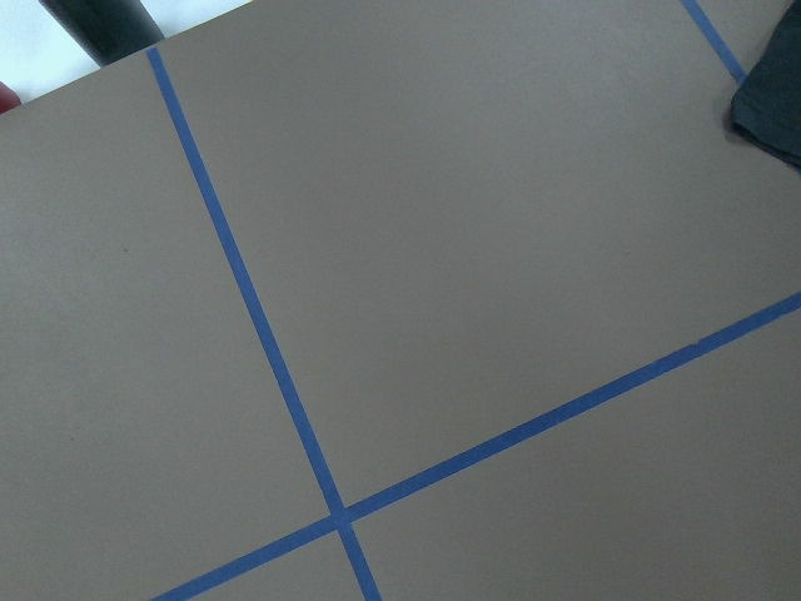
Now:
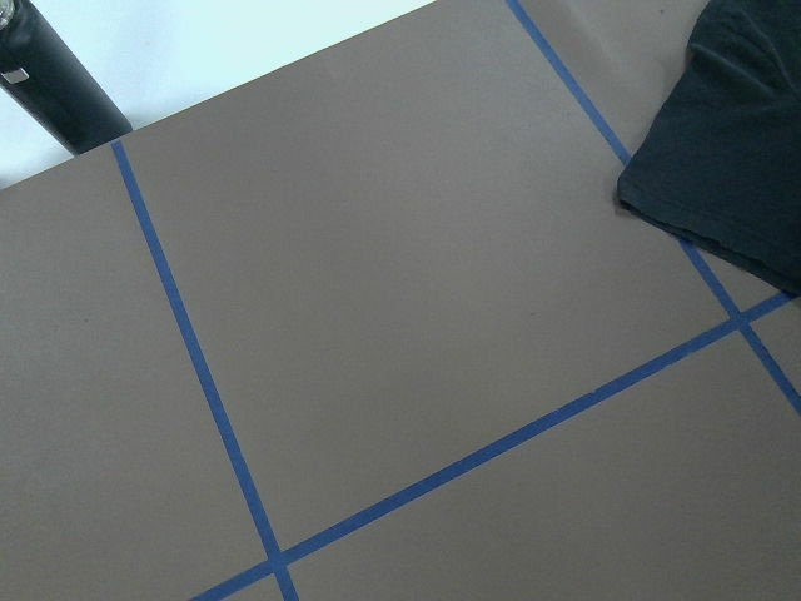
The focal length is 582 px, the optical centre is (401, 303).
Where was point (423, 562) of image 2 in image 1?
[501, 523]
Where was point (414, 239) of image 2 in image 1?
[493, 165]
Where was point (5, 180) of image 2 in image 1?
[30, 92]
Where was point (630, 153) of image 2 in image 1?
[745, 68]
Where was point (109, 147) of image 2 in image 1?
[144, 55]
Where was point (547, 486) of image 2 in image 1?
[641, 445]
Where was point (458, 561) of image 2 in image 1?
[540, 523]
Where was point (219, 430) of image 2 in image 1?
[275, 373]
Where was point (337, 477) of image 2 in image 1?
[405, 429]
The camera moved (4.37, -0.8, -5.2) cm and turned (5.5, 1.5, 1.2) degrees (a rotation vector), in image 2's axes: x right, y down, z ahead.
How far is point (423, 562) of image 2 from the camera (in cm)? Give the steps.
In image 1: (501, 523)
Lens distortion: small
Corrected for the turn = (501, 523) rotated by (-5.5, -1.5, -1.2) degrees = (495, 586)
Disparity in x = 495 - 423 = 72 px
Pixels from centre = 495 - 401 = 94 px
Depth = (focal length · move right - pixels from centre · move ahead) / disparity = (582 · 4.37 - 94 · (-5.2)) / 72 = (2543.34 - (-488.8)) / 72 = 3032.14 / 72 = 42.1 cm
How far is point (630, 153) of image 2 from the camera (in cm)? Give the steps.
In image 1: (745, 68)
Lens distortion: small
Corrected for the turn = (745, 68) rotated by (-5.5, -1.5, -1.2) degrees = (710, 127)
Disparity in x = 710 - 630 = 80 px
Pixels from centre = 710 - 401 = 309 px
Depth = (focal length · move right - pixels from centre · move ahead) / disparity = (582 · 4.37 - 309 · (-5.2)) / 80 = (2543.34 - (-1606.8)) / 80 = 4150.14 / 80 = 51.9 cm
